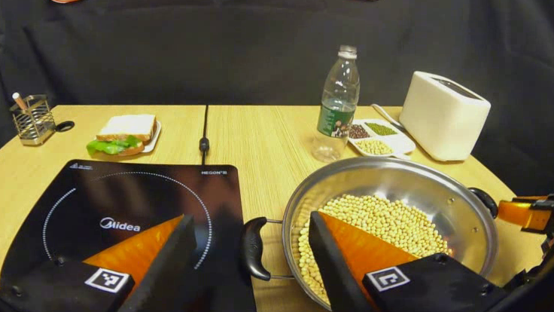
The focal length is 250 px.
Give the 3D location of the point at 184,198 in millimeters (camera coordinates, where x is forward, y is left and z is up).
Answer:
(270, 108, -61)

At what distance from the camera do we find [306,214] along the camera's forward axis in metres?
0.26

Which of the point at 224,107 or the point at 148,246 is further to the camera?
the point at 224,107

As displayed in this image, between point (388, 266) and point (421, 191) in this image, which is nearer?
point (388, 266)

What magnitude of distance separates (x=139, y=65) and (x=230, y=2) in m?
0.32

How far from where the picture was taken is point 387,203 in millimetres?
295

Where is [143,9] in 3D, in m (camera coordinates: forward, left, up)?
(0.438, 0.340, 0.417)

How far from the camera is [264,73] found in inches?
24.73

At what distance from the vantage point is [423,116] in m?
0.44

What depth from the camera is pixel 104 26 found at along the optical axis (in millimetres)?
441

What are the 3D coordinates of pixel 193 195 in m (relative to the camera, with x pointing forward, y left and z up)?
(0.277, 0.099, -0.057)

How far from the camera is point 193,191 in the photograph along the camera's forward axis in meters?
0.28

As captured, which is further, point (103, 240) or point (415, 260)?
point (103, 240)

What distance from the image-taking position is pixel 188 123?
48.6 cm

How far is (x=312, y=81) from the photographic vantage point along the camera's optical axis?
670 millimetres

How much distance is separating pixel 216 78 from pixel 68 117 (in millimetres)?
443

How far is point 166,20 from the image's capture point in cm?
47.3

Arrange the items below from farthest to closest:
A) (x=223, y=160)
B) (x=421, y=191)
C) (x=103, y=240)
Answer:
(x=223, y=160) → (x=421, y=191) → (x=103, y=240)

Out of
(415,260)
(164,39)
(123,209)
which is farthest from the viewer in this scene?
(164,39)

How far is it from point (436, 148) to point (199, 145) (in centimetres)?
44.3

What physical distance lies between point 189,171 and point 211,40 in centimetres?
42.5

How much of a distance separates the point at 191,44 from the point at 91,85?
0.36m

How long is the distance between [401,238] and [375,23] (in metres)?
0.66
